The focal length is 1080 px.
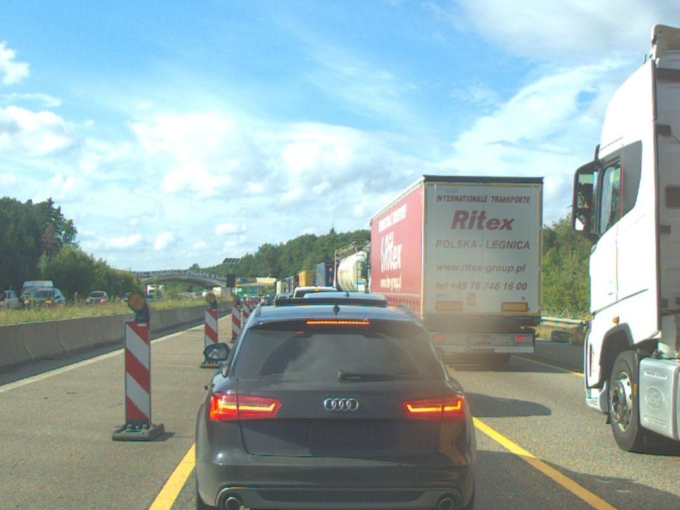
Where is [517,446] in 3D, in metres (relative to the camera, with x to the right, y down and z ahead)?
(1.85, 1.90, 11.21)

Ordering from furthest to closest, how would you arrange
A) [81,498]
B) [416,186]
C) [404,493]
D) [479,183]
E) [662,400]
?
1. [416,186]
2. [479,183]
3. [662,400]
4. [81,498]
5. [404,493]

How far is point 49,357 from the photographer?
983 inches

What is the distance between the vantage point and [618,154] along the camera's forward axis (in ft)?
38.2

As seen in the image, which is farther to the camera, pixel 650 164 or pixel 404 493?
pixel 650 164

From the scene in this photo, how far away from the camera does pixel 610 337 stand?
11.7 meters

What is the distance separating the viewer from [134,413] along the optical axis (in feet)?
38.1

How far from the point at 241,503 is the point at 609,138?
699 cm

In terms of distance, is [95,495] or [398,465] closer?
[398,465]

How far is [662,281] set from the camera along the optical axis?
395 inches

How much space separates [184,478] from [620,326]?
16.2 ft

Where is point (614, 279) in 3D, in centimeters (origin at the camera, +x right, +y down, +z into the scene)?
(290, 24, 1141)

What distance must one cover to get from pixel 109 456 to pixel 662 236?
5548 millimetres

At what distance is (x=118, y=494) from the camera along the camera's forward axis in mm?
8279

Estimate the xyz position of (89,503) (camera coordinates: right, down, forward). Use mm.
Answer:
(-1828, 1731, 7816)

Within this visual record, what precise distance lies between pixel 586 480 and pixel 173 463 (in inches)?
144

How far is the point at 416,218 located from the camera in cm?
2408

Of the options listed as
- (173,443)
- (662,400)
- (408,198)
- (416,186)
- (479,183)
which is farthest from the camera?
(408,198)

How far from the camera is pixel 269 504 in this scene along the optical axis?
6.32 meters

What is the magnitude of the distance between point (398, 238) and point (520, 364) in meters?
5.08

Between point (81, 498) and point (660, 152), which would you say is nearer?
point (81, 498)

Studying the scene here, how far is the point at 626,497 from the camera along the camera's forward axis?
27.3 ft

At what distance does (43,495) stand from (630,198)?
642cm
